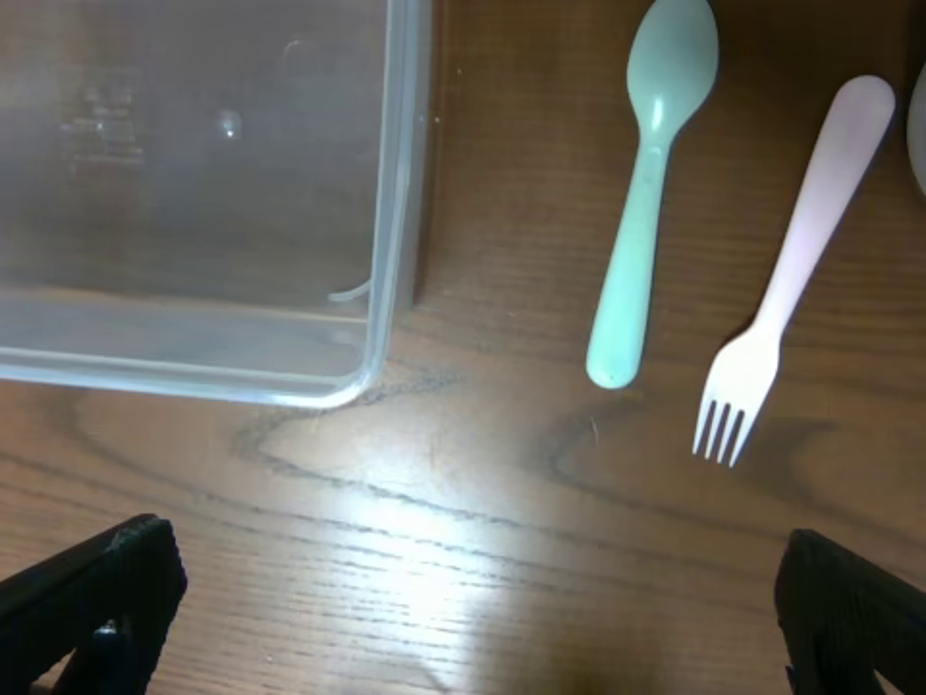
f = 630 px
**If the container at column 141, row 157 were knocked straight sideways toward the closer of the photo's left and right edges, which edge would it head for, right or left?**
left

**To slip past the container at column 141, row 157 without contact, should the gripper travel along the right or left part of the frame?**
right

